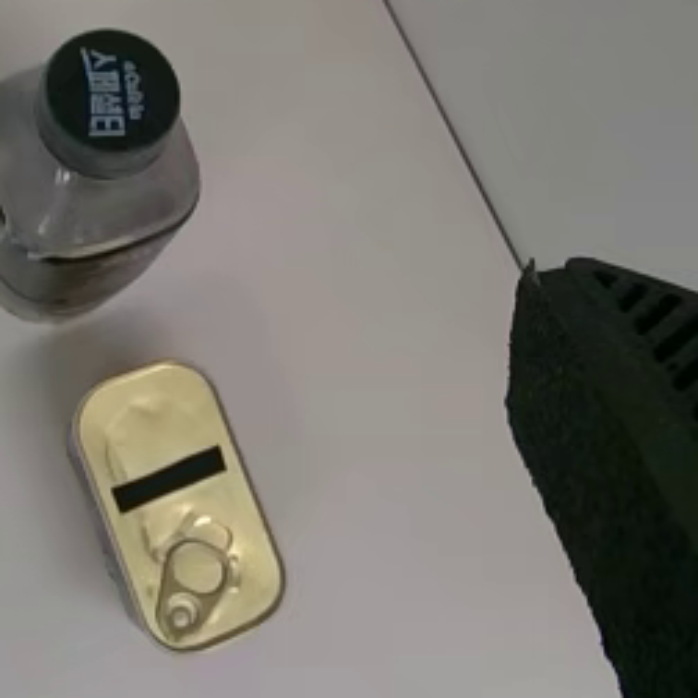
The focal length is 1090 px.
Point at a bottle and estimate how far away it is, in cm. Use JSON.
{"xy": [84, 167], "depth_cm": 30.8}
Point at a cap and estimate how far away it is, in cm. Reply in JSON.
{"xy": [109, 92], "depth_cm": 30.5}
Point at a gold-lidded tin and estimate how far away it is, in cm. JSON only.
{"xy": [150, 444], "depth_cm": 39.9}
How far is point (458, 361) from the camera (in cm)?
48.7
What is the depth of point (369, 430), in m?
0.468
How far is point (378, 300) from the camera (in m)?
0.486
